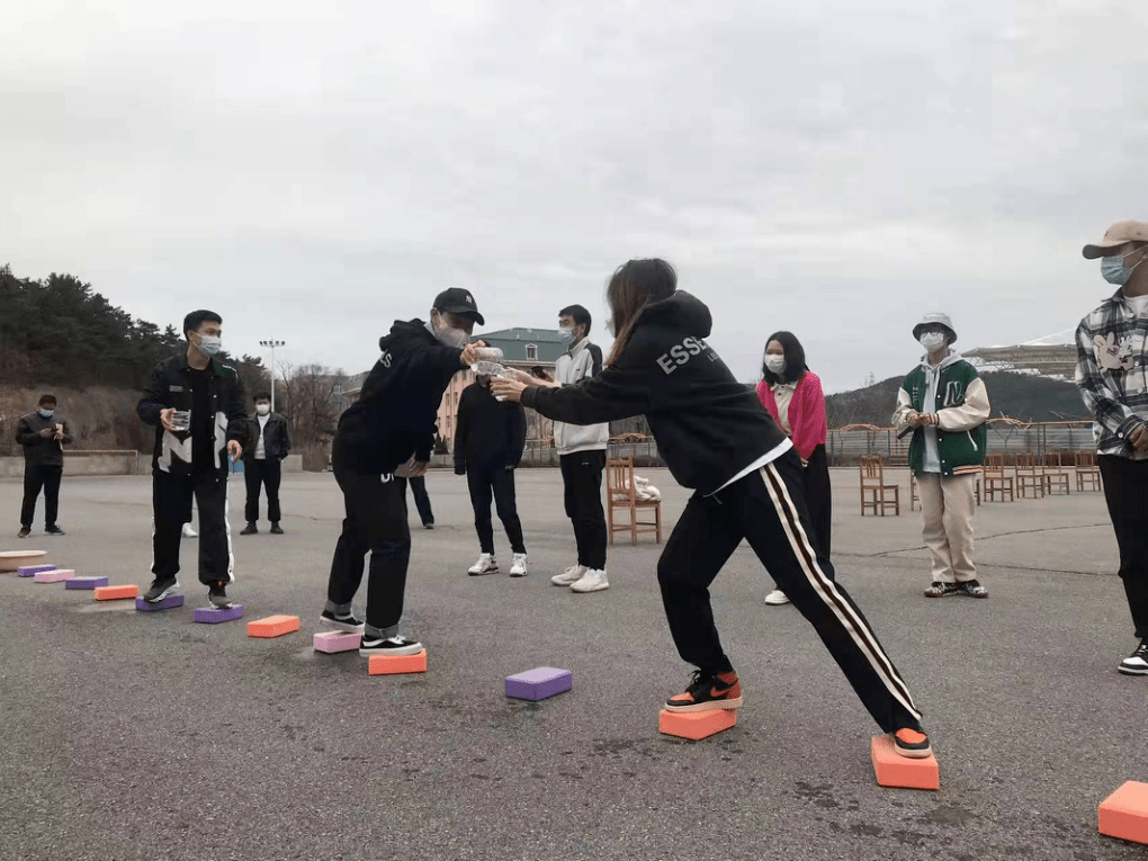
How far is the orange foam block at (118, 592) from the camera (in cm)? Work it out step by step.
Edges: (93, 594), (138, 591)
True span ≈ 33.7 cm
Span in pixels = √((138 − 93)² + (594 − 591)²) = 45 px
Focal length ≈ 910 px
Distance from the camera = focal length × true span ÷ span in pixels = 910 × 33.7 ÷ 45 = 681.5 cm
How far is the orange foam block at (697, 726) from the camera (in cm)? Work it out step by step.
Edges: (659, 724), (736, 724)
True span ≈ 28.8 cm
Span in pixels = 736 − 659 = 77 px
Distance from the camera = focal length × true span ÷ span in pixels = 910 × 28.8 ÷ 77 = 340.4 cm
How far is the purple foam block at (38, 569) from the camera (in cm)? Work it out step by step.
Edges: (16, 572), (56, 568)
True span ≈ 36.6 cm
Span in pixels = √((56 − 16)² + (572 − 568)²) = 40 px
Distance from the camera = focal length × true span ÷ span in pixels = 910 × 36.6 ÷ 40 = 832.6 cm
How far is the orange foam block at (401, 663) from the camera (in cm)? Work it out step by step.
Edges: (368, 667), (426, 660)
True span ≈ 29.0 cm
Span in pixels = √((426 − 368)² + (667 − 660)²) = 58 px
Distance from the camera = focal length × true span ÷ span in pixels = 910 × 29.0 ÷ 58 = 455.0 cm
